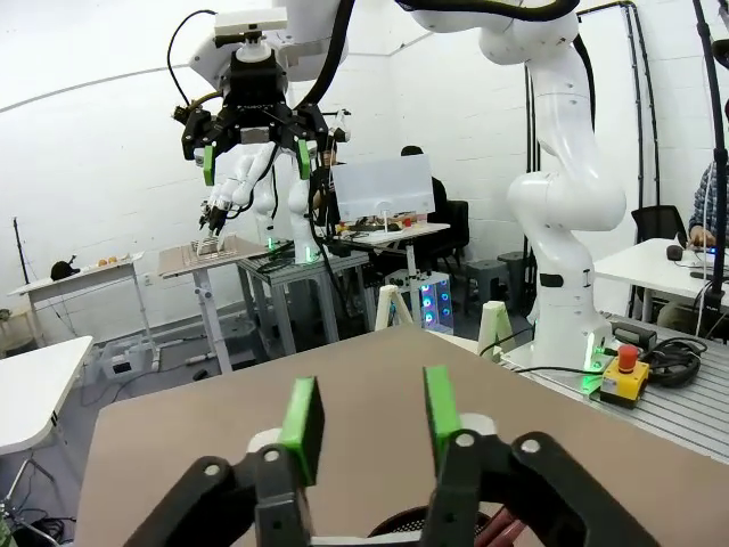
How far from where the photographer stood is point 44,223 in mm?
3030

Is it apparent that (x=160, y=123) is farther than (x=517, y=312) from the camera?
Yes

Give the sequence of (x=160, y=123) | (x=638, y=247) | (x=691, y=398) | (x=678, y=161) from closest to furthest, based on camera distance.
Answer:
(x=691, y=398), (x=638, y=247), (x=678, y=161), (x=160, y=123)

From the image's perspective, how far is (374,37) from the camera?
417.8cm

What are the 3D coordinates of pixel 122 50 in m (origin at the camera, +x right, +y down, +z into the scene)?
(-2.428, -2.279, 3.086)

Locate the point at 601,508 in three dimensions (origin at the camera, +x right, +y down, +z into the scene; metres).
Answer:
(0.051, 0.050, 0.072)

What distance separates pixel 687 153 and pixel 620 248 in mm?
796

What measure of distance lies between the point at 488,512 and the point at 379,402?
0.801 ft

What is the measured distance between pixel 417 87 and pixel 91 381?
4285mm

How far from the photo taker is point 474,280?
3285mm

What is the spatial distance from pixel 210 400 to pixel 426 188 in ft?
7.54

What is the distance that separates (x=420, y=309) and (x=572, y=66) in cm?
244.6

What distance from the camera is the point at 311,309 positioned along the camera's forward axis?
9.892ft

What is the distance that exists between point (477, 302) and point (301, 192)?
5.980ft

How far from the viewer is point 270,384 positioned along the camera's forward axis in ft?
2.04

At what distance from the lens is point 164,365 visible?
3.23m

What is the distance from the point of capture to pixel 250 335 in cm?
250.0

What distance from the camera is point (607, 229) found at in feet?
2.12

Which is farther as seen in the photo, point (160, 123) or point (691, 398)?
point (160, 123)

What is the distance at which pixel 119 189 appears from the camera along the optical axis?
3.37 metres

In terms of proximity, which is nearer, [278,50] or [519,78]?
[278,50]

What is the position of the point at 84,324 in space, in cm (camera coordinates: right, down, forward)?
(-280.0, 40.5, 338.0)

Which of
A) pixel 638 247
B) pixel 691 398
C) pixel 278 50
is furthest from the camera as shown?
pixel 638 247
